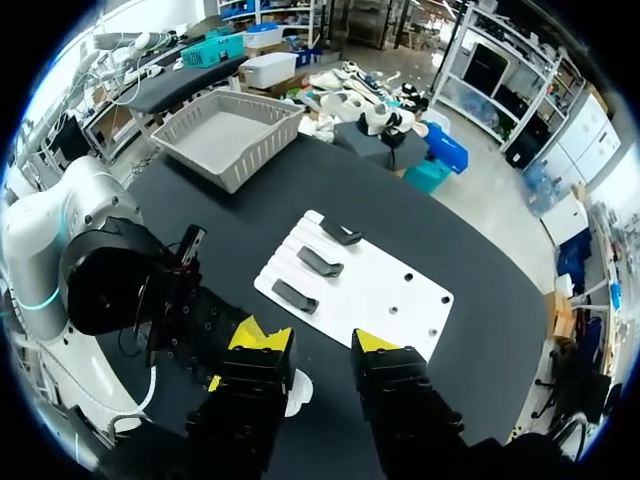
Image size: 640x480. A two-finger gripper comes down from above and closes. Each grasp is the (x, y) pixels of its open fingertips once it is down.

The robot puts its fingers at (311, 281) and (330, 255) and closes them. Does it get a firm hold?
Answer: Yes

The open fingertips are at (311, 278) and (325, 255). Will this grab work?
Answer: Yes

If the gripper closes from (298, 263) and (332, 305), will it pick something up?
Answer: No

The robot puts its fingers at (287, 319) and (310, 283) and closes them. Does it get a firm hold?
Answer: Yes

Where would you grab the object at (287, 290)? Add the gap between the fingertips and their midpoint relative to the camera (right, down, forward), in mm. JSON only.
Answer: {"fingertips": [[287, 311], [303, 286]], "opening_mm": 42, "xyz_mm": [-41, 68, 292]}

